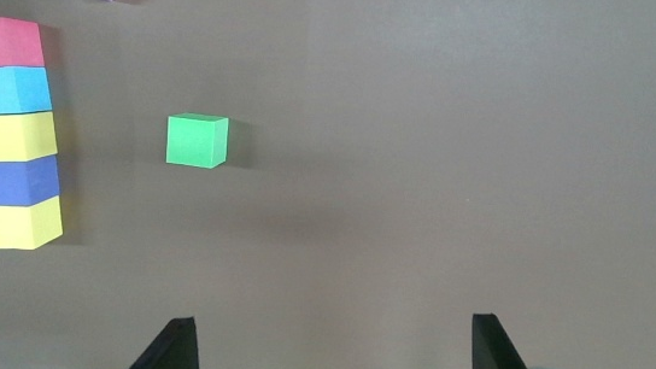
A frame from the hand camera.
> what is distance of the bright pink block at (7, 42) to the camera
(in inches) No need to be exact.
23
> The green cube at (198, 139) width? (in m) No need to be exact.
0.07
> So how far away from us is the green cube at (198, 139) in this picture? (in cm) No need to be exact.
59
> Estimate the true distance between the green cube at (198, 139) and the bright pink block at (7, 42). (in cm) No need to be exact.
27
